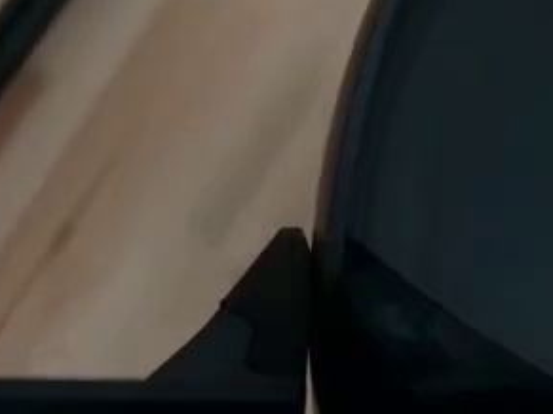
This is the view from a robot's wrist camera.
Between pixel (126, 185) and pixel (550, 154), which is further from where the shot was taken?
Pixel (126, 185).
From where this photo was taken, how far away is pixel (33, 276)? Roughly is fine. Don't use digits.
Twelve inches.
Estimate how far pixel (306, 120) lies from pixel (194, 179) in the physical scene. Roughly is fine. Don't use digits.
Three inches.
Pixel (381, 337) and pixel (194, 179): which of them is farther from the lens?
Pixel (194, 179).
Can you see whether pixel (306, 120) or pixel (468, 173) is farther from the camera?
Pixel (306, 120).
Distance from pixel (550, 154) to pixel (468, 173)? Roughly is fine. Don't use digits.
One inch.
